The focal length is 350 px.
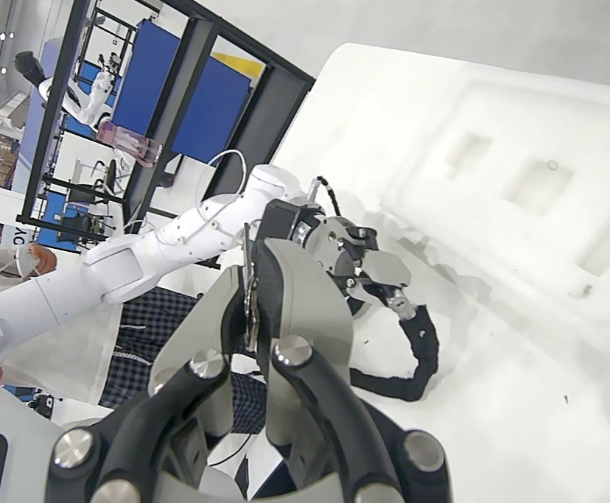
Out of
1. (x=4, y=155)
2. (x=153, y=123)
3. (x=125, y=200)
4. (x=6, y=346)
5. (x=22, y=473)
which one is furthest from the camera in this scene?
(x=4, y=155)

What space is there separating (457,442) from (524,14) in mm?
1323

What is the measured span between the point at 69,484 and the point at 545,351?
1.385 feet

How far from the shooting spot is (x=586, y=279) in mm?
329

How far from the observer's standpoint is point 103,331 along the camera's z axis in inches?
33.50

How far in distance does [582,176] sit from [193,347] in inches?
15.98

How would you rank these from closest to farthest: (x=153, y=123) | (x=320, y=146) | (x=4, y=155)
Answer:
(x=320, y=146)
(x=153, y=123)
(x=4, y=155)

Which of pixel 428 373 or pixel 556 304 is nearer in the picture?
pixel 556 304

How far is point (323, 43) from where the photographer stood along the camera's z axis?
188.7 centimetres

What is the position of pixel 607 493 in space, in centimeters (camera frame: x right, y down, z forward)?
(26.3, 20.9, 29.8)

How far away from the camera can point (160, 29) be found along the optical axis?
1628mm

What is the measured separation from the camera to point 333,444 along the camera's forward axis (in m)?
0.068

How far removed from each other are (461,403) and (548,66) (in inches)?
43.01

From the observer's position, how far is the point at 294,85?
4.017 feet

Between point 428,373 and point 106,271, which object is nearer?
point 428,373

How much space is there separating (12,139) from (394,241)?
22.064ft

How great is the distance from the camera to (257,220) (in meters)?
0.514

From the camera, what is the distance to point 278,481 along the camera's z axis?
92.4 cm

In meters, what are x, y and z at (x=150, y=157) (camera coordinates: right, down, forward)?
(-0.526, -0.322, 1.136)

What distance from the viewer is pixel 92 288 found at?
555 millimetres

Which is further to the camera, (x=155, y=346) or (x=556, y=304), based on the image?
(x=155, y=346)

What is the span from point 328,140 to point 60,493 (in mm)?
695

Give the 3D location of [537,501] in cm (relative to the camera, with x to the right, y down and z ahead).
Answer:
(22.3, 23.9, 33.3)
